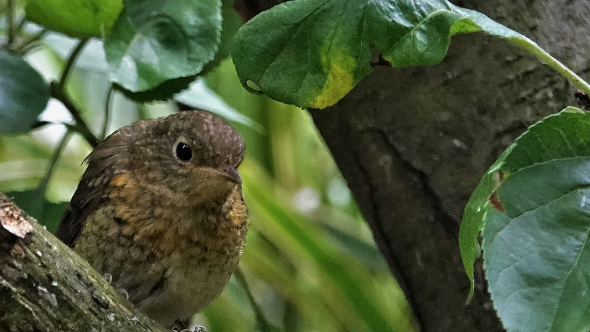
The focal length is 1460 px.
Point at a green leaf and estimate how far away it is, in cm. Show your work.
Position in the image: (347, 41)
Endpoints: (234, 61), (529, 39)
Apparent span = sqrt((529 - 234)**2 + (61 - 39)**2) = 296 px
Physical span ~ 10.0 cm
Depth = focal length * physical span / apparent span = 1460 * 10.0 / 296 = 49.3 cm
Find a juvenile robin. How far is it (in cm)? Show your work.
Position in the image: (162, 215)
Endpoints: (160, 323), (167, 116)
Apparent span = sqrt((167 - 160)**2 + (323 - 116)**2) = 207 px
Physical span ~ 9.4 cm
Depth = focal length * physical span / apparent span = 1460 * 9.4 / 207 = 66.3 cm
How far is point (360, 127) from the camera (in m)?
0.643
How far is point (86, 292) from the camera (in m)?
0.496
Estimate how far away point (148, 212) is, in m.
0.655
